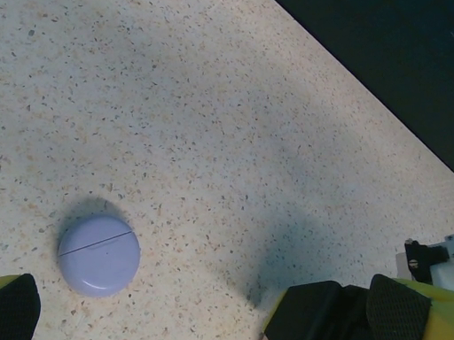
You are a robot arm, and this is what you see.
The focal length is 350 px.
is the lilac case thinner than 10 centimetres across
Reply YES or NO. YES
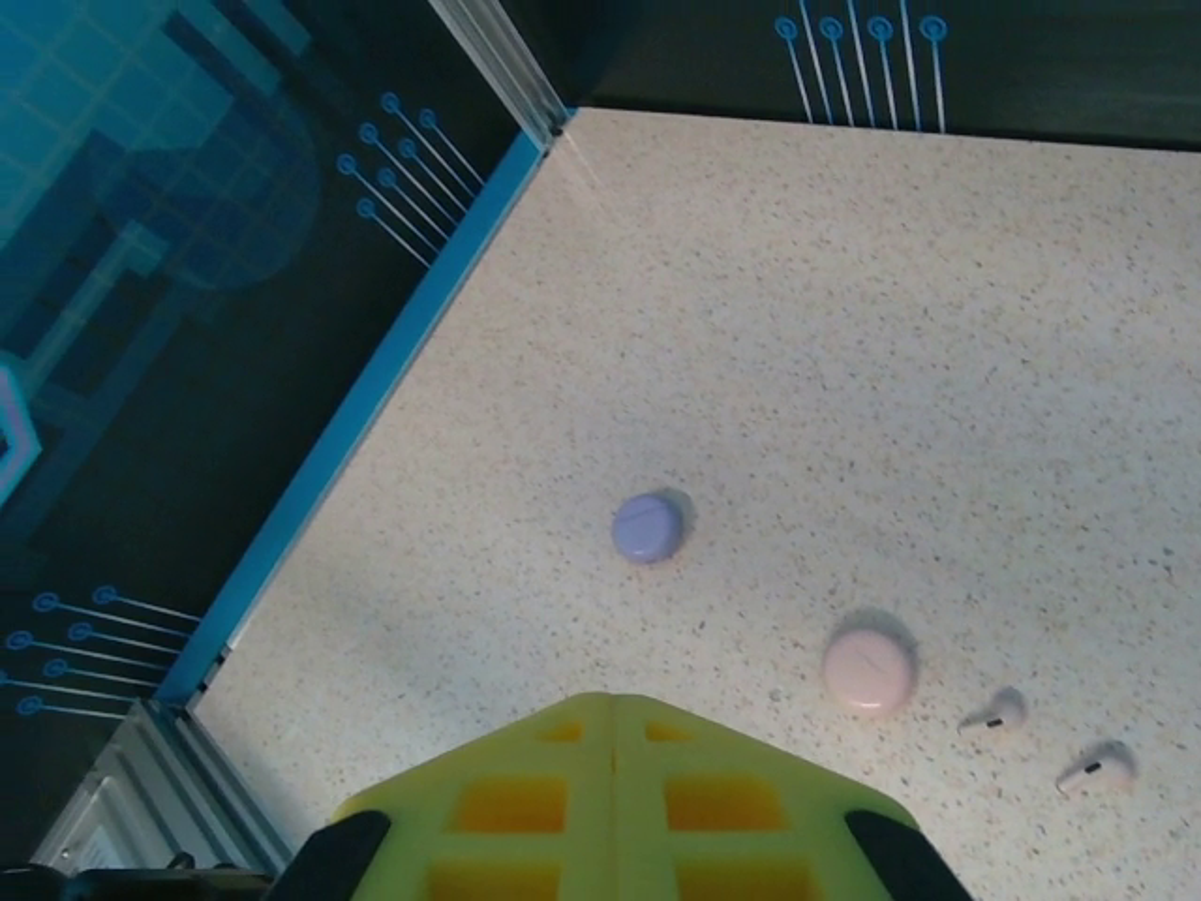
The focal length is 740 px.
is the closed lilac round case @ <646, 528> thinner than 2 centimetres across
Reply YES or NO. NO
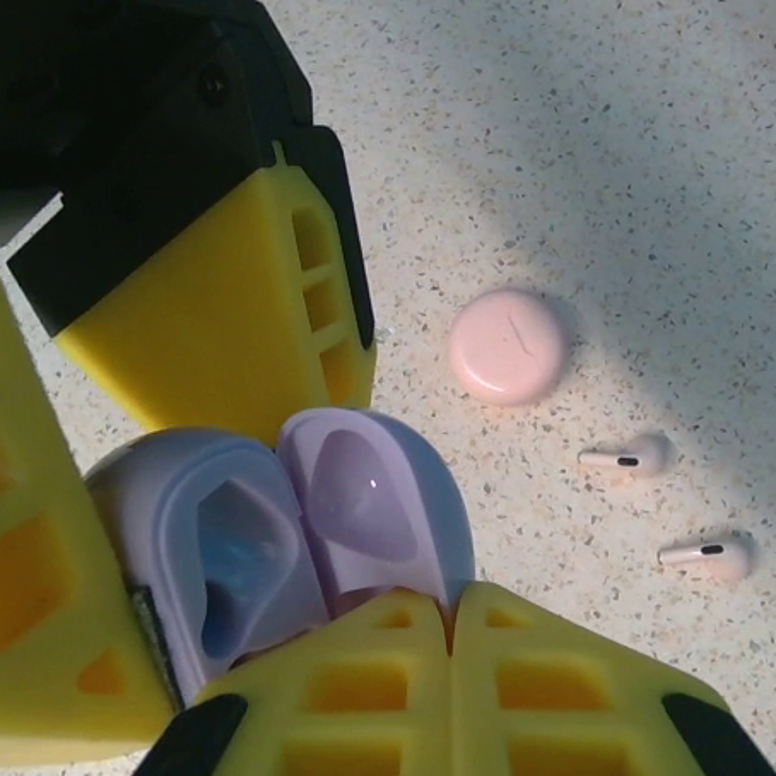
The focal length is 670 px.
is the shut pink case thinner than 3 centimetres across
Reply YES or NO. NO
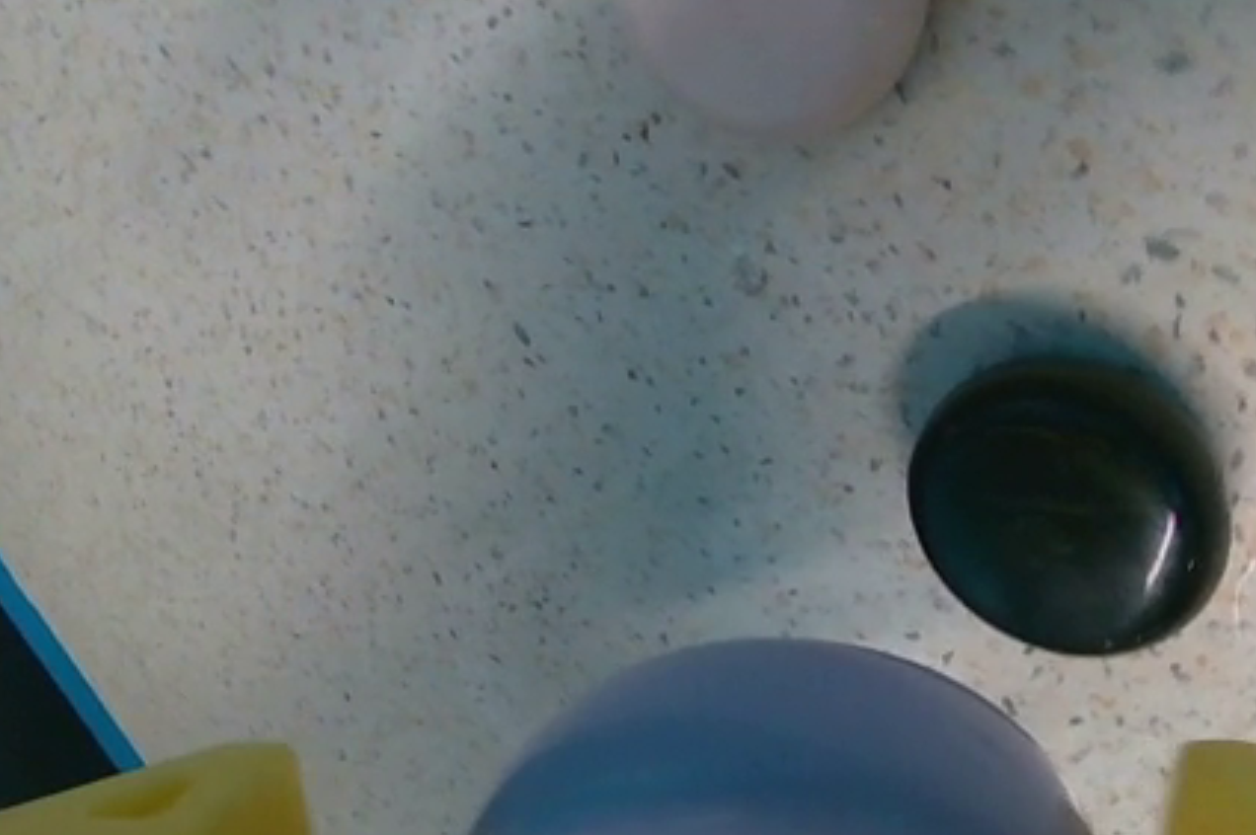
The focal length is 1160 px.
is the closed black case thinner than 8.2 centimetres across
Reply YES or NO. YES
